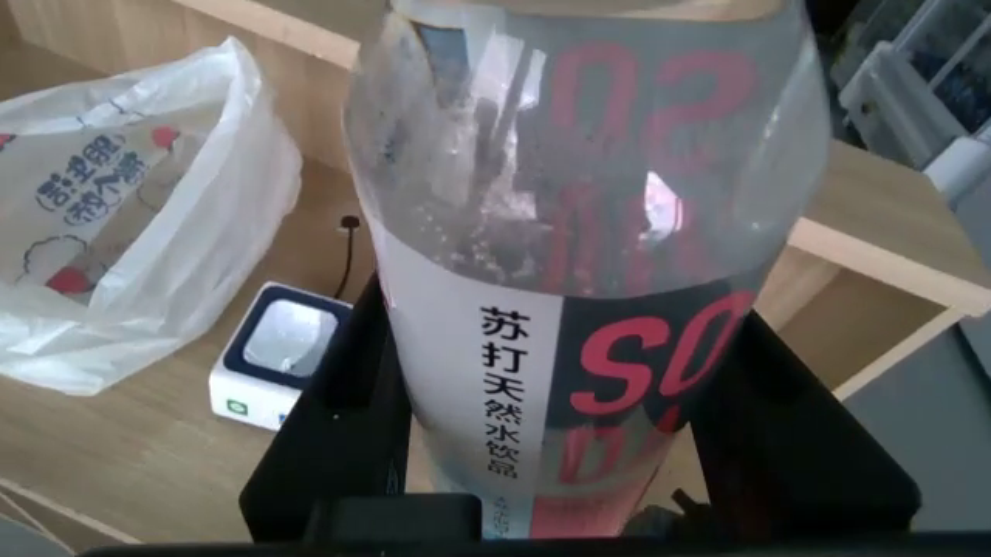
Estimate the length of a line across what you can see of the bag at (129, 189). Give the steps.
Real size ≈ 26.3 cm
Opposite edges: (100, 81), (174, 350)
Size in the image = √((174 - 100)² + (350 - 81)²) = 279 px
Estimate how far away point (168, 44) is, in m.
0.602
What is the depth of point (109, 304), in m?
0.394
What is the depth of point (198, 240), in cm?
46.3
